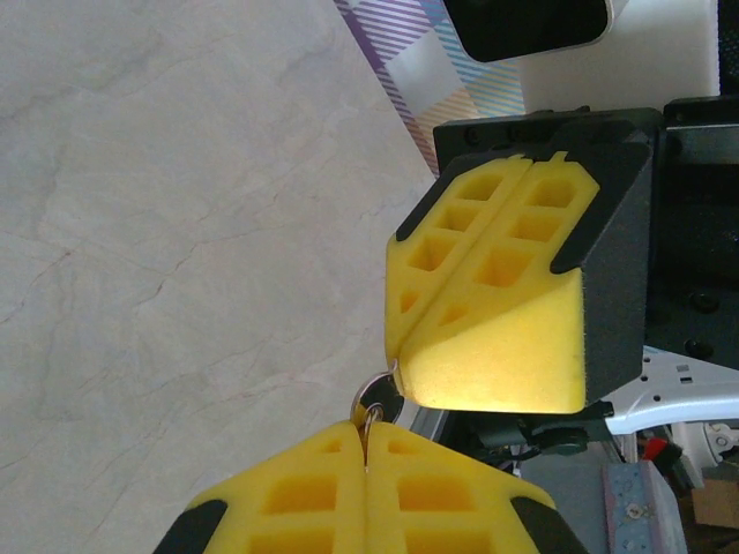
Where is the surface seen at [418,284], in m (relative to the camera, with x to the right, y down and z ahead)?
(0.012, 0.001, 0.102)

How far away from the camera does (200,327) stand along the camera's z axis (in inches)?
11.73

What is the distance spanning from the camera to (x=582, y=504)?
670mm

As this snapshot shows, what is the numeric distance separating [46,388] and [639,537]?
2.643 feet

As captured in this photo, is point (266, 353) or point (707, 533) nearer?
point (266, 353)

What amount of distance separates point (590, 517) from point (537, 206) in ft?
2.456

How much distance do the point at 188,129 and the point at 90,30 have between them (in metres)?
0.086

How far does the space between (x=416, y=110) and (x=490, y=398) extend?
66.0 centimetres

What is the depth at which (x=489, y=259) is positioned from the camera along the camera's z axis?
0.098 metres

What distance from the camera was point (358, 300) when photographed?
43.0 centimetres

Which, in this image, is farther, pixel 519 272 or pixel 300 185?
pixel 300 185

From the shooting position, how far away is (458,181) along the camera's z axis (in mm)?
121

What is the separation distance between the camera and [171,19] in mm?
364

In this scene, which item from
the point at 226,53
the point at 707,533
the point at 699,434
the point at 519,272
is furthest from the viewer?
the point at 707,533

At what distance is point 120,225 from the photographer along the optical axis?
27.9 centimetres

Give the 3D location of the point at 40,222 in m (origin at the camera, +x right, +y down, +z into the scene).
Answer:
(-0.176, -0.031, 0.246)

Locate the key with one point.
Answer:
(374, 406)

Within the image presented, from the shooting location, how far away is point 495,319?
0.086 m
